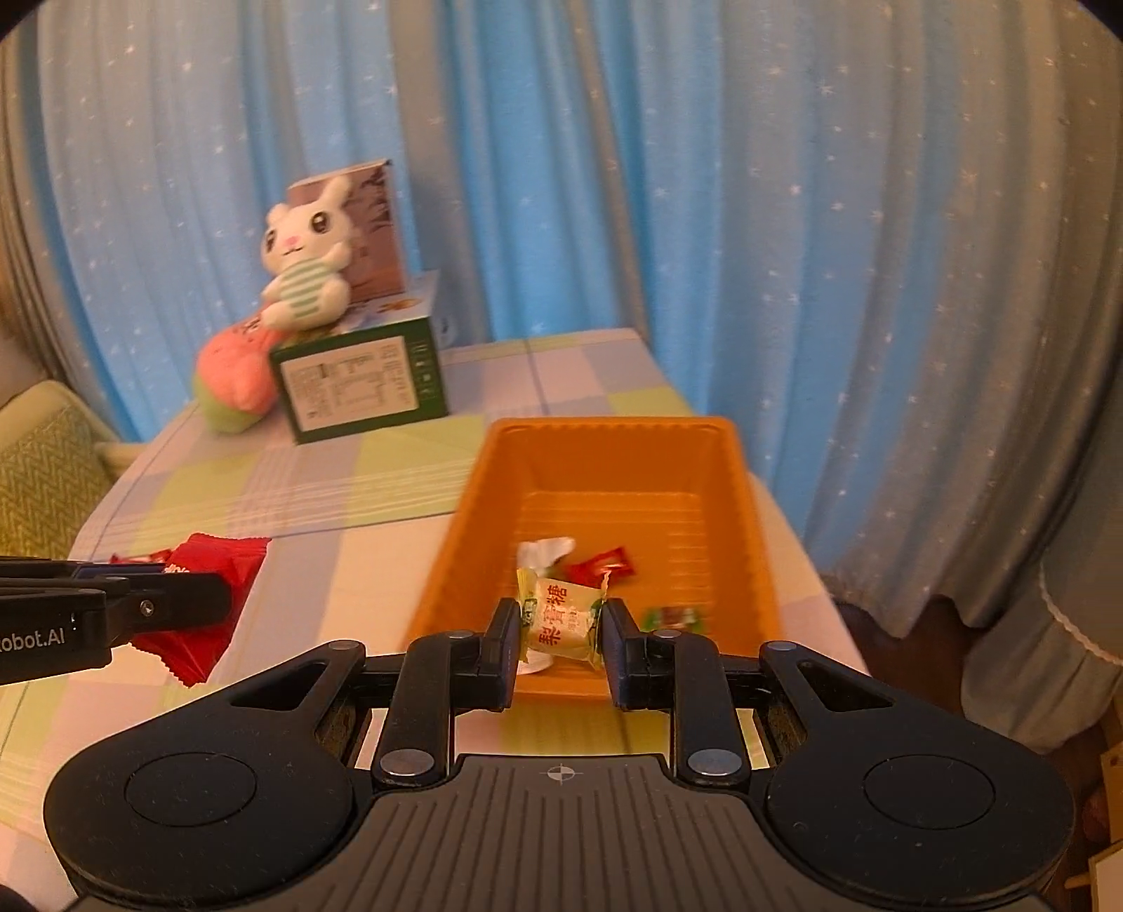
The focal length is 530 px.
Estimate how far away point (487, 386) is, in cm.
67.6
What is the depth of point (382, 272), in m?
0.634
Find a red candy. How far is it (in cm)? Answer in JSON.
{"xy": [614, 562], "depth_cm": 38.9}
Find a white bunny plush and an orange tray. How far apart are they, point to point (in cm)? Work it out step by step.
White bunny plush: at (306, 245), depth: about 51.5 cm
Orange tray: at (660, 489), depth: about 47.4 cm
Difference across the image: about 47.9 cm
Depth difference = 51.5 - 47.4 = 4.1 cm
Total distance = sqrt(difference across the image^2 + depth difference^2) = sqrt(47.9^2 + 4.1^2) = 48.1 cm
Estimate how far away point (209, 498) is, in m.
0.529
